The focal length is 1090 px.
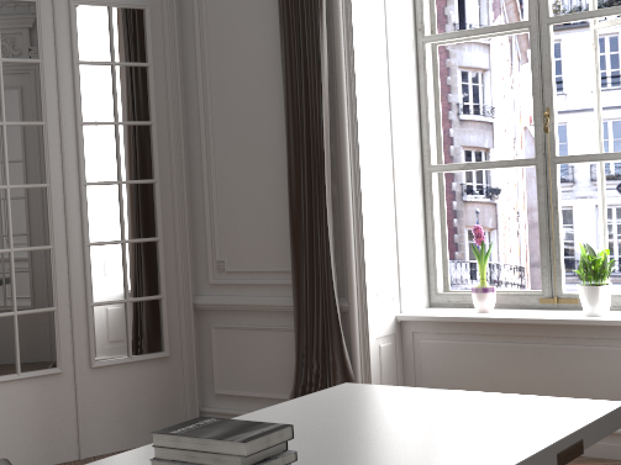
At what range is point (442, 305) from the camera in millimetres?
6338

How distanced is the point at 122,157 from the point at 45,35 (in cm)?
80

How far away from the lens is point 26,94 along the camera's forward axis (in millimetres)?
5672

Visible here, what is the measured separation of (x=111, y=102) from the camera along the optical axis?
6020 mm

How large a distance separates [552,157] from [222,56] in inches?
74.8

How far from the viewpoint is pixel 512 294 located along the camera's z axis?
20.0ft

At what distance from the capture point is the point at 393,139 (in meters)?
6.08

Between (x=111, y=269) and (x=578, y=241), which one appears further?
(x=578, y=241)

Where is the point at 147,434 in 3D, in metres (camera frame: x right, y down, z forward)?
(-0.93, 1.15, 6.15)

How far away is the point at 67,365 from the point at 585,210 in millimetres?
4628

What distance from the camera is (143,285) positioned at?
615 cm

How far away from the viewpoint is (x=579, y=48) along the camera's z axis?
8.73 meters

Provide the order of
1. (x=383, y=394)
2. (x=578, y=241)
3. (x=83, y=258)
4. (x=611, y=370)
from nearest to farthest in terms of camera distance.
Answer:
(x=383, y=394), (x=611, y=370), (x=83, y=258), (x=578, y=241)

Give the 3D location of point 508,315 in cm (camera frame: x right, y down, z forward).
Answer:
(102, 43, 583)

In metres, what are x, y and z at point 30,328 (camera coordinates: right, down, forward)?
(-1.48, 0.51, 5.67)

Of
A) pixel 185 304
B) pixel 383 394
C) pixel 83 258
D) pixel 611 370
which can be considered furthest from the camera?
pixel 185 304

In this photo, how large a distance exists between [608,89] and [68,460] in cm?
512

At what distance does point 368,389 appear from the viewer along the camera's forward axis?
137 inches

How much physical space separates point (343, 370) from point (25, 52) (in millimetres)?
2384

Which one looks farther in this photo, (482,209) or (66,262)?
(482,209)

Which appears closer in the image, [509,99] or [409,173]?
[409,173]

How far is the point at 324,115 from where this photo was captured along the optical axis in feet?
18.9

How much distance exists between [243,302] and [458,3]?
3966 mm
